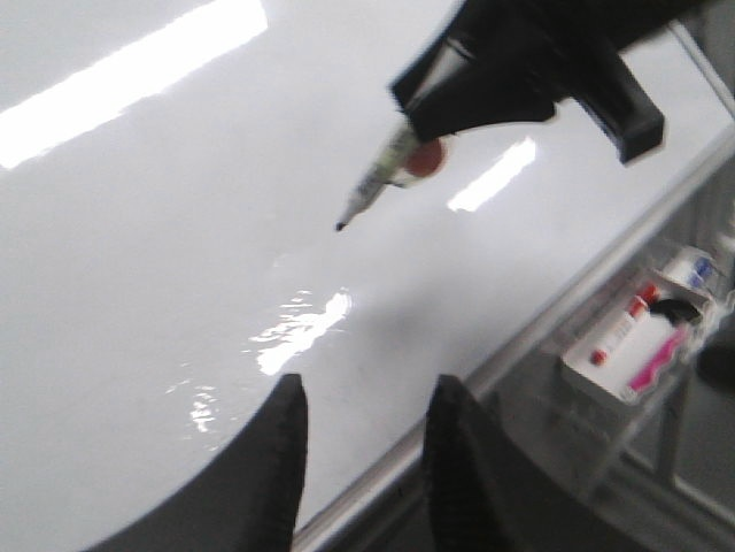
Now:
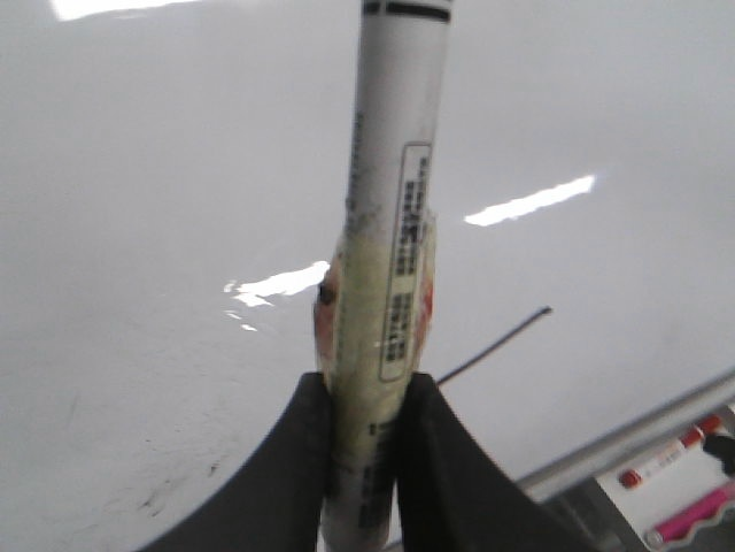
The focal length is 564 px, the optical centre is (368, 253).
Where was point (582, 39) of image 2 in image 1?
[410, 39]
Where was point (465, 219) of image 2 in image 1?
hidden
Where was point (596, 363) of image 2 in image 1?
[510, 265]
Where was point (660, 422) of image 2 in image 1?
[579, 292]
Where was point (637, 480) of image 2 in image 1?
[604, 356]
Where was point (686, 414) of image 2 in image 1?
[597, 280]
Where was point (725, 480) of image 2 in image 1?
[673, 330]
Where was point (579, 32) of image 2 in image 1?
[405, 36]
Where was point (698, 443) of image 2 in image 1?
[643, 310]
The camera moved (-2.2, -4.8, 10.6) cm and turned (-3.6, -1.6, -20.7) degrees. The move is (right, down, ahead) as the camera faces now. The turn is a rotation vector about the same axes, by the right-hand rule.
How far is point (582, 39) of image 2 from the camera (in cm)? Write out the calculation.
Match in image 1: (410, 39)
Lens distortion: small
With the camera's turn undone = (410, 39) rotated by (3.6, 1.6, 20.7) degrees = (508, 30)
Parallax in x = 508 − 582 = -74 px
Pixels from centre = 508 − 368 = 140 px
Depth = (focal length × move right − pixels from centre × move ahead) / parallax = (564 × (-2.2) − 140 × 10.6) / (-74) = (-1240.8 − 1484) / (-74) = -2724.8 / (-74) = 36.8 cm
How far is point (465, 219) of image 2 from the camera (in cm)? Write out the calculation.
Match in image 1: hidden, so can't triangulate
Estimated depth ≈ 33.6 cm
